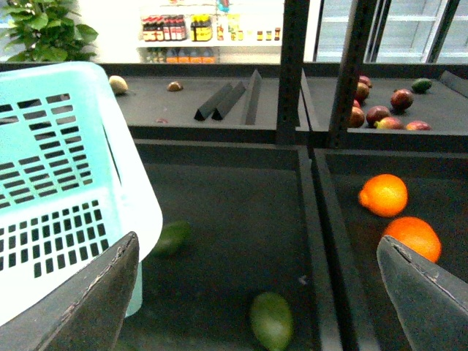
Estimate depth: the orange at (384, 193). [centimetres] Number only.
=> 63.4
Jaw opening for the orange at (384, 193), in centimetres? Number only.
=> 9.7
